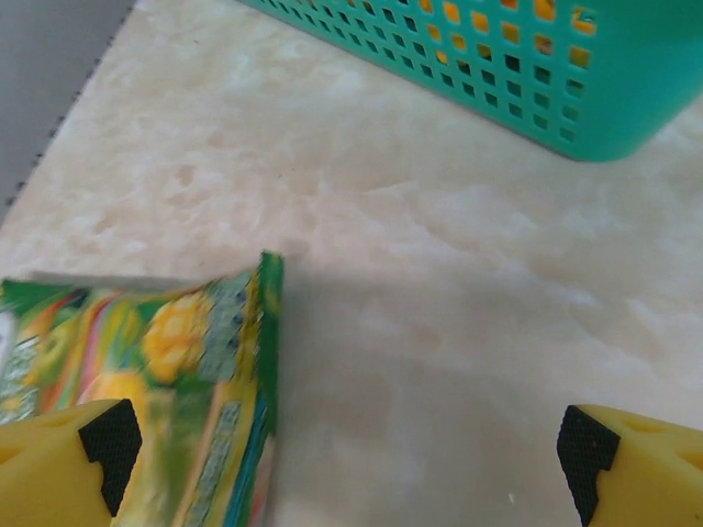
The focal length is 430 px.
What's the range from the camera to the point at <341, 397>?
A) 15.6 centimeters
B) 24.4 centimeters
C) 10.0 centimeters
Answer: A)
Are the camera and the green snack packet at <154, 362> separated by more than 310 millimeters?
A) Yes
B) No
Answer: B)
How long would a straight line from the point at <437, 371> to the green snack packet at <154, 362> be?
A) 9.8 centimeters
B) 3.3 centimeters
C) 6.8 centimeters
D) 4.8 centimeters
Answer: A)
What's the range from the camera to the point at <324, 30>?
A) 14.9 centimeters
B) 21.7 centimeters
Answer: B)
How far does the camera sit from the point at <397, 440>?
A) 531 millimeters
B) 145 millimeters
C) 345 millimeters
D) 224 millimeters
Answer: B)
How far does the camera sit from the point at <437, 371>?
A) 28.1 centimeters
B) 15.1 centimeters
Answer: B)
